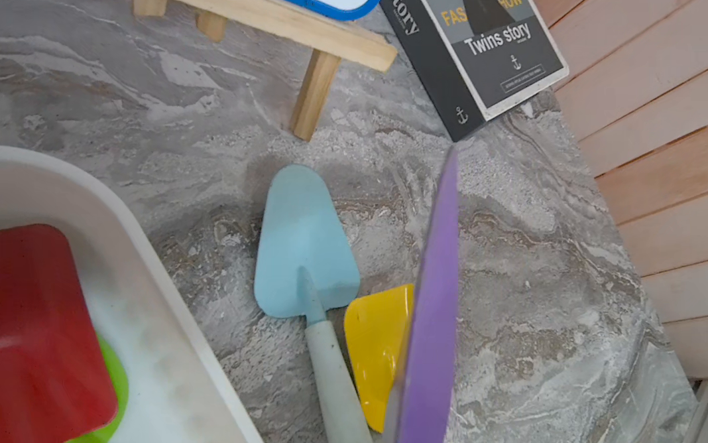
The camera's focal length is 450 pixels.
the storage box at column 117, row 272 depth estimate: 21.5 cm.
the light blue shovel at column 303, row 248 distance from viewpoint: 28.7 cm.
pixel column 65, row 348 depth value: 20.2 cm.
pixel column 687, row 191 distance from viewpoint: 49.6 cm.
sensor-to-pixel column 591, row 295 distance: 45.0 cm.
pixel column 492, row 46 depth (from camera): 40.5 cm.
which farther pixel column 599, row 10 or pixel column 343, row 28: Pixel column 599, row 10.
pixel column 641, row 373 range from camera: 45.8 cm.
